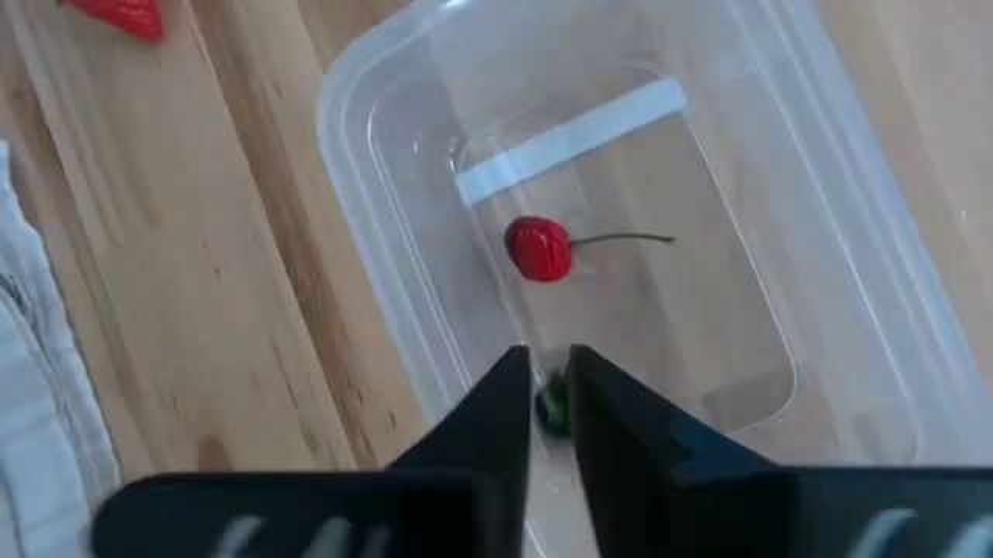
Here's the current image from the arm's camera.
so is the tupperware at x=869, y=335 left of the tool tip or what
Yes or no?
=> no
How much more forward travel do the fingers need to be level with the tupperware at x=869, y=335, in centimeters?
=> 4.9 cm
